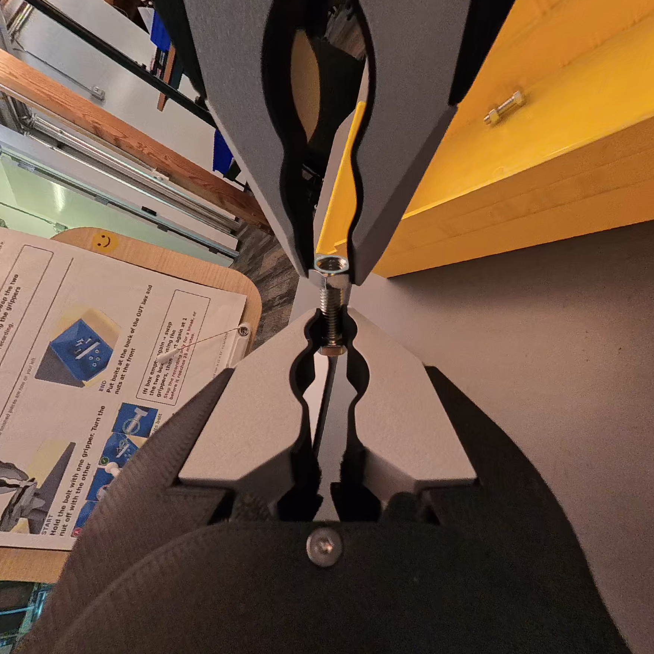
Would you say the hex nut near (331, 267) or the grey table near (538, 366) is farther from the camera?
I think the grey table.
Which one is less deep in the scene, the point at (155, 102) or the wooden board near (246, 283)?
The wooden board near (246, 283), I think.
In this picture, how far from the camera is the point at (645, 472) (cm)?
16.0 cm, roughly.
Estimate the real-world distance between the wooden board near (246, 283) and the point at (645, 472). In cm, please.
37.8 cm or so.
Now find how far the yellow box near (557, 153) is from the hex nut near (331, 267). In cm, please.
It's about 14.0 cm.
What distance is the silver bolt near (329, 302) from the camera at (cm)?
About 12.7 cm.
